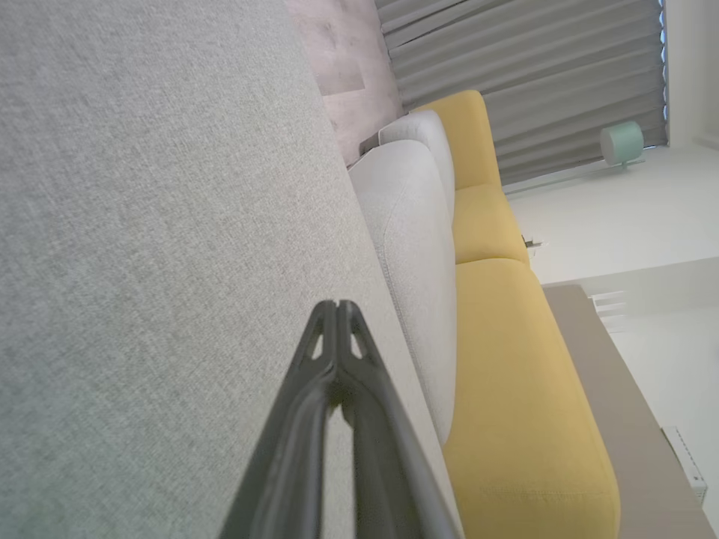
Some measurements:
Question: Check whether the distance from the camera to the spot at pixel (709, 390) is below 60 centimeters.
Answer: No.

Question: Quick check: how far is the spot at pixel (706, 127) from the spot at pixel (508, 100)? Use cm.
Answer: 156.2 centimeters.

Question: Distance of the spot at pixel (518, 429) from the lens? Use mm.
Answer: 871 millimeters.

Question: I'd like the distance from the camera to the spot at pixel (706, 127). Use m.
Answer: 3.029 meters.

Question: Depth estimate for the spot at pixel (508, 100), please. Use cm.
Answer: 330.6 centimeters.

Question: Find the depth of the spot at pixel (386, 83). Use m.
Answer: 2.835 meters.

